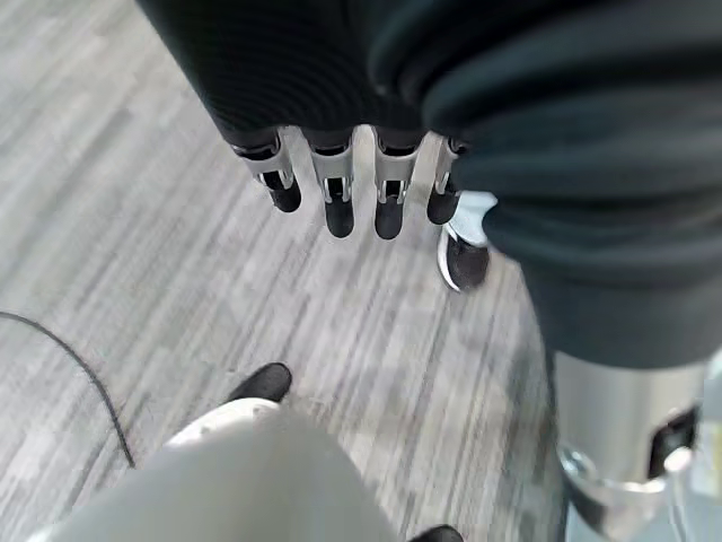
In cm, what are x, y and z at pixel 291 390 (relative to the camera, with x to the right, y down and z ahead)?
(-12.1, 15.5, 55.2)

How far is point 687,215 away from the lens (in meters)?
0.068

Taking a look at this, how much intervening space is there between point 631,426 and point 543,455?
63.0 centimetres

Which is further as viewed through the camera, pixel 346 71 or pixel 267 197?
pixel 267 197

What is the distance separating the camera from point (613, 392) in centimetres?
9.7

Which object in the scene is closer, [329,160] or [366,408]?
[329,160]

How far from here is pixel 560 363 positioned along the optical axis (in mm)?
104

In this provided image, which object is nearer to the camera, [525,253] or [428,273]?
[525,253]

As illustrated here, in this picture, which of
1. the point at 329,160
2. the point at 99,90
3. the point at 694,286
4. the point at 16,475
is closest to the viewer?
the point at 694,286

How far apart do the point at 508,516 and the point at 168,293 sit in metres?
0.658

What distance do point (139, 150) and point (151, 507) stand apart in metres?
0.606

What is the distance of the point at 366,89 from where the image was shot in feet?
0.320

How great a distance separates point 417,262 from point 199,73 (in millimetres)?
591

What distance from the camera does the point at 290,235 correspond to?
61.9 centimetres

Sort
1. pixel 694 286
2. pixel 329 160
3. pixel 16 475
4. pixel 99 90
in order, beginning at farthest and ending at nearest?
pixel 99 90 > pixel 16 475 > pixel 329 160 > pixel 694 286

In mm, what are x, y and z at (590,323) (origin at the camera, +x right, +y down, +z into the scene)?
(56, 8, 88)

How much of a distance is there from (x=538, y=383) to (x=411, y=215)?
0.402 m

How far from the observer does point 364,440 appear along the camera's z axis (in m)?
0.559

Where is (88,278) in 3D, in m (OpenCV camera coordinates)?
(-0.419, -0.020, 0.528)

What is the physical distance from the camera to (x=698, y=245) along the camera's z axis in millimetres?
69

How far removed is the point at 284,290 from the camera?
0.591m

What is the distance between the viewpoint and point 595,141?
65mm

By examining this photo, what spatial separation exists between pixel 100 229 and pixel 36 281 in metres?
0.112
